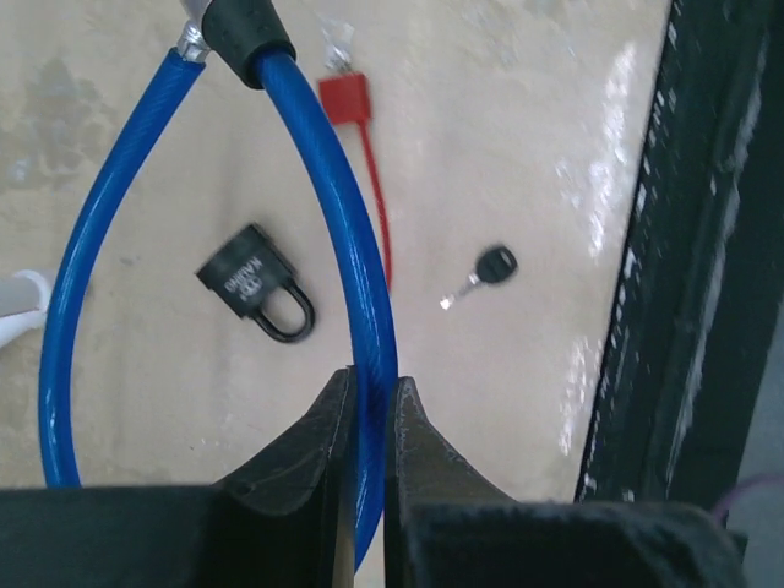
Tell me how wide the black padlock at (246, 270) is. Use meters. I'd put it at 0.052 meters.
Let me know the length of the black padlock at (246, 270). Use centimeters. I'd say 8.6 centimeters.
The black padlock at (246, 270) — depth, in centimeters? Estimated at 37.3 centimeters.
